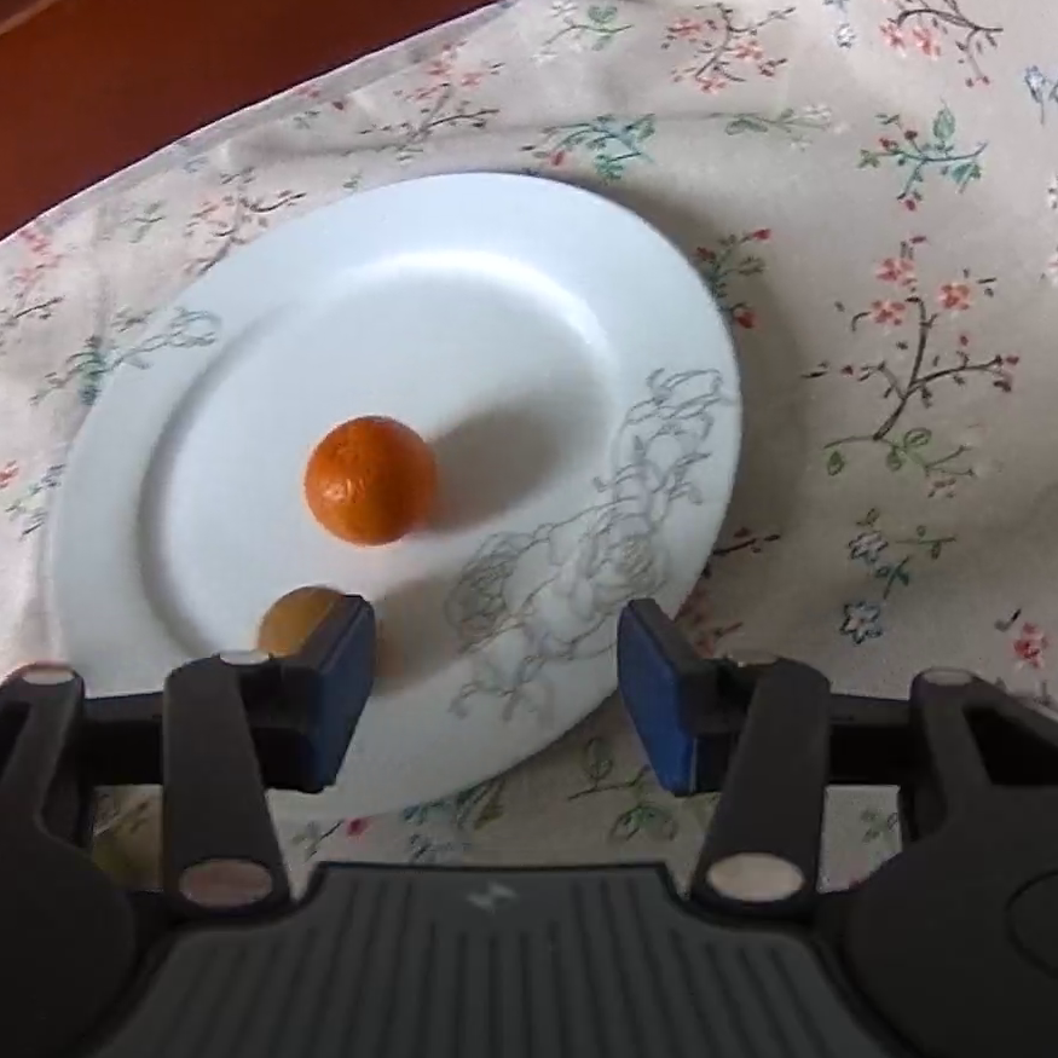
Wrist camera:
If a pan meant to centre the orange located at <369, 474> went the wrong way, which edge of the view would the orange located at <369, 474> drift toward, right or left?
left
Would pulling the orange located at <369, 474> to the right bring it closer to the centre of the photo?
yes
